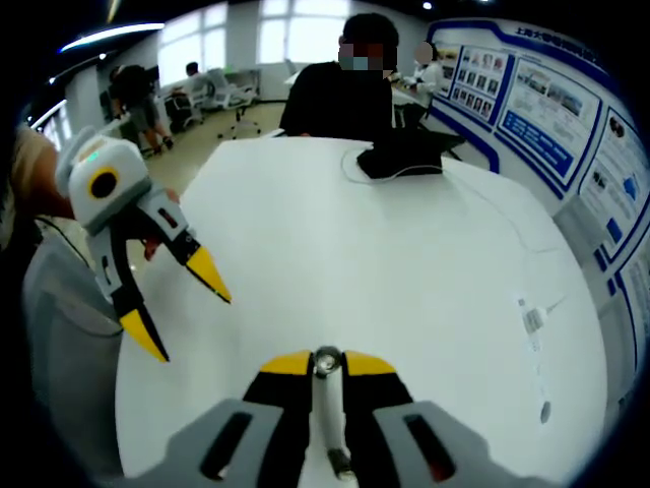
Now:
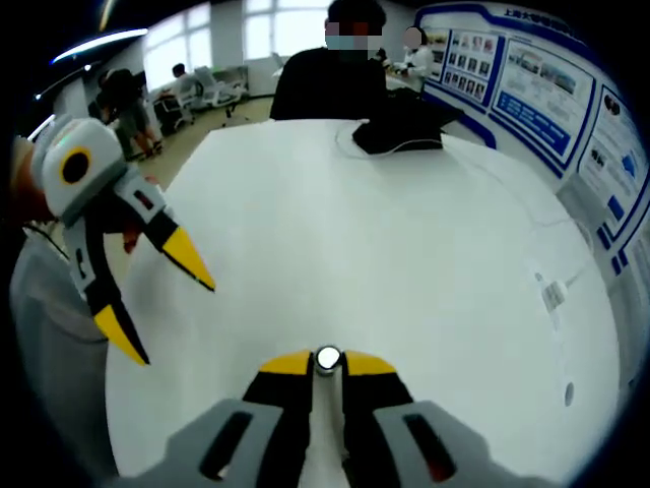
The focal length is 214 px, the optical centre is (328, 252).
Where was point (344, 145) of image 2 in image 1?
[349, 169]
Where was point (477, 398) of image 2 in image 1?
[451, 407]
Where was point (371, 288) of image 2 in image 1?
[362, 305]
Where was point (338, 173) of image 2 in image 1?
[342, 197]
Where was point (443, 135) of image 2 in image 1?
[444, 160]
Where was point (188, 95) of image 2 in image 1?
[199, 94]
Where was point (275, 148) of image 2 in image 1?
[285, 167]
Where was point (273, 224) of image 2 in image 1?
[281, 243]
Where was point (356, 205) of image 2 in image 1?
[356, 230]
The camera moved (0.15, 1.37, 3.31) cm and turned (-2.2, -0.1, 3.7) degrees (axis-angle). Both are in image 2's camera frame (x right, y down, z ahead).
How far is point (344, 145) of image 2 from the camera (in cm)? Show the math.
Same point in image 1: (349, 169)
Lens distortion: too large to triangulate
Depth: about 37.0 cm
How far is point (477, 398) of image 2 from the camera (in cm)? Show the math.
Same point in image 1: (451, 407)
Lens distortion: too large to triangulate
Depth: about 12.8 cm
